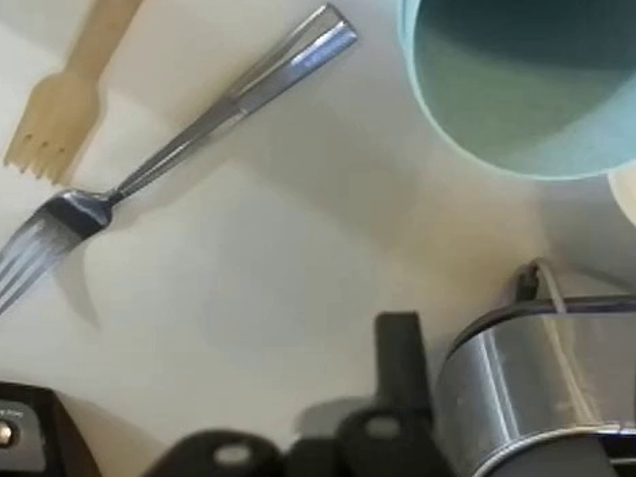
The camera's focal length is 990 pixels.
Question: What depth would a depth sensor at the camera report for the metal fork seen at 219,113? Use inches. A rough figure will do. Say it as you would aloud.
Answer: sixteen inches

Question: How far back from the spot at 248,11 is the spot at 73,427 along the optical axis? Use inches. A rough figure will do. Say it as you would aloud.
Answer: six inches

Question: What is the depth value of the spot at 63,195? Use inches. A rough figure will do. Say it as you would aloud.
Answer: seventeen inches

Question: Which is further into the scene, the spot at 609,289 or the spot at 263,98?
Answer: the spot at 609,289

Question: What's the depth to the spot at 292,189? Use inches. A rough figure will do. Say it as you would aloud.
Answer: eighteen inches

